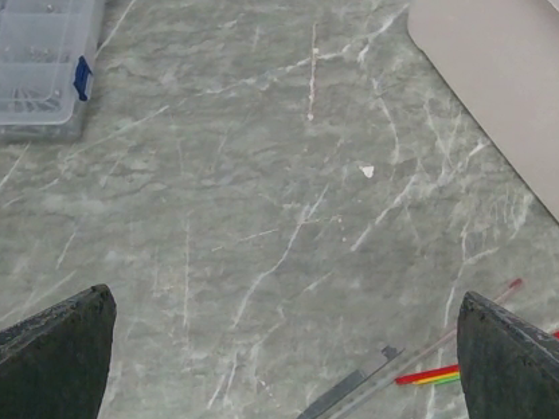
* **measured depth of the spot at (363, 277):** 16.6 inches.
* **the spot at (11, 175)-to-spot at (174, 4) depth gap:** 2.9 inches.
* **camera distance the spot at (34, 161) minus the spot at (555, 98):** 4.5 inches.
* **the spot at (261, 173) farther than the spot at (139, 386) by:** 2.7 inches.
